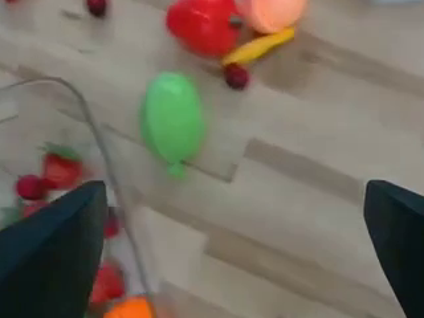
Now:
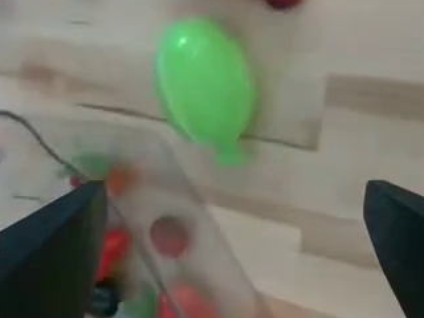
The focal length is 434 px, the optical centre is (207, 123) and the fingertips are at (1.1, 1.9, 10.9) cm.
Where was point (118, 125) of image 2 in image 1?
[94, 130]
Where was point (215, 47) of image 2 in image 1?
[191, 98]
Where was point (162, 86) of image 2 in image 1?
[150, 108]
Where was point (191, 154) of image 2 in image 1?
[142, 165]
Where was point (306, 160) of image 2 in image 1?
[222, 188]
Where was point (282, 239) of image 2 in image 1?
[192, 241]
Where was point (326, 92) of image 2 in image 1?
[246, 148]
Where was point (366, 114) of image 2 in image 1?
[268, 168]
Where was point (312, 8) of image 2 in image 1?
[250, 95]
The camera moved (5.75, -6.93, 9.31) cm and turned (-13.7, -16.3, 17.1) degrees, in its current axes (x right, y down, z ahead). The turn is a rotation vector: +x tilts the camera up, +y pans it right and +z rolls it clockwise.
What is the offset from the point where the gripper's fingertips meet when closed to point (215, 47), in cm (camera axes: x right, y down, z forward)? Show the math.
Match in image 1: (191, 98)
Lens distortion: small
Without the rotation = (191, 98) rotated by (13.7, 16.3, -17.1) degrees = (294, -24)
Parallax in x = 294 - 215 = 79 px
Pixels from centre = 294 - 207 = 87 px
Depth = (focal length * move right - pixels from centre * move ahead) / parallax = (434 * 5.75 - 87 * 9.31) / 79 = (2495.5 - 809.97) / 79 = 1685.53 / 79 = 21.3 cm
Right of the camera = (x - centre x) * depth / focal length = (215 - 207) * 21.3 / 434 = 0.4 cm
Down from the camera = (y - centre y) * depth / focal length = (47 - 123) * 21.3 / 434 = -3.7 cm
From the fingertips = (right, down, depth) - fingertips = (0.4, -3.7, 21.3) - (1.1, 1.9, 10.9) = (-0.7, -5.6, 10.4) cm
If I closed now, would that point be between the fingertips? no
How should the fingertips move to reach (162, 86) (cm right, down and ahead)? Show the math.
Match in image 1: (150, 108)
Lens distortion: small
Without the rotation = (150, 108) rotated by (13.7, 16.3, -17.1) degrees = (255, 1)
Parallax in x = 255 - 162 = 93 px
Pixels from centre = 255 - 207 = 48 px
Depth = (focal length * move right - pixels from centre * move ahead) / parallax = (434 * 5.75 - 48 * 9.31) / 93 = (2495.5 - 446.88) / 93 = 2048.62 / 93 = 22.0 cm
Right of the camera = (x - centre x) * depth / focal length = (162 - 207) * 22.0 / 434 = -2.3 cm
Down from the camera = (y - centre y) * depth / focal length = (86 - 123) * 22.0 / 434 = -1.9 cm
From the fingertips = (right, down, depth) - fingertips = (-2.3, -1.9, 22.0) - (1.1, 1.9, 10.9) = (-3.4, -3.8, 11.1) cm
If I closed now, would that point be between the fingertips? no
